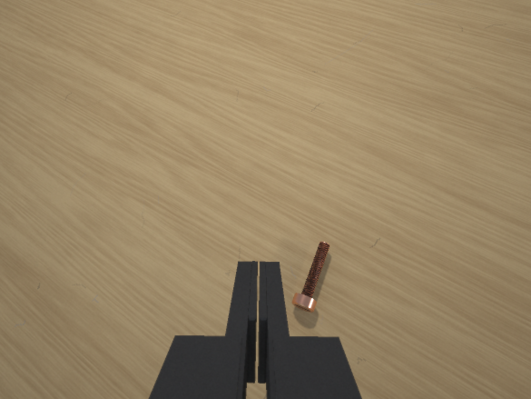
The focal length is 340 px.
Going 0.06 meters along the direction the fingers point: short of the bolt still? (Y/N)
N
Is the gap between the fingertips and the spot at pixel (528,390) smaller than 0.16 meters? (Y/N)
Y
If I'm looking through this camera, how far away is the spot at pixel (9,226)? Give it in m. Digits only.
0.205
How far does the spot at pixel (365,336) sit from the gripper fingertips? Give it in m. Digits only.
0.072
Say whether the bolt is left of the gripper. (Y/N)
N
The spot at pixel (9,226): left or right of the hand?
left
